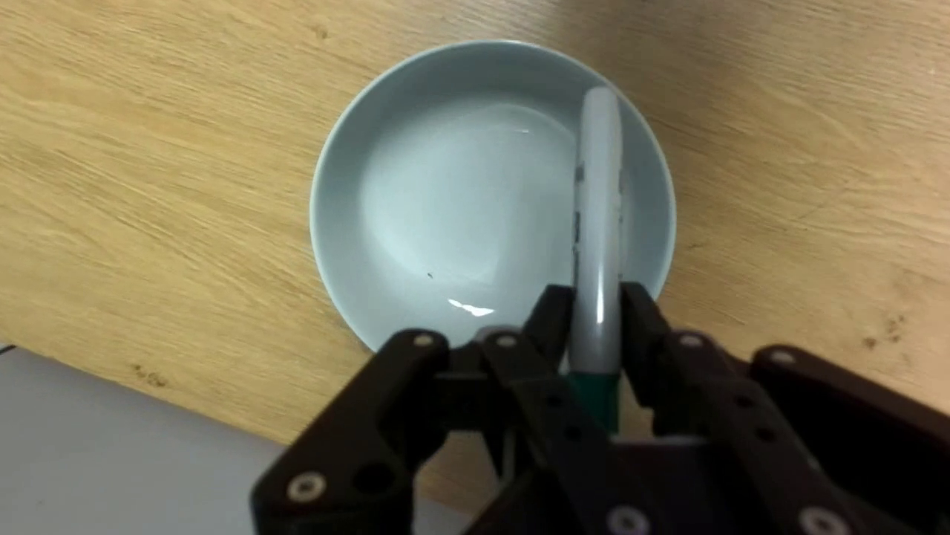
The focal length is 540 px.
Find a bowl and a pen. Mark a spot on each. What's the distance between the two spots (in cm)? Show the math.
Bowl: pixel (459, 200), depth ≈ 33.0 cm
Pen: pixel (600, 200), depth ≈ 16.4 cm
Gap in the image plane ≈ 5.3 cm
Depth gap = 33.0 − 16.4 = 16.6 cm
Total distance = √(gap in the image plane² + depth gap²) = √(5.3² + 16.6²) = 17.4 cm
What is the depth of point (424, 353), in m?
0.119
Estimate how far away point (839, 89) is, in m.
0.298
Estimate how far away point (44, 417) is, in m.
0.375
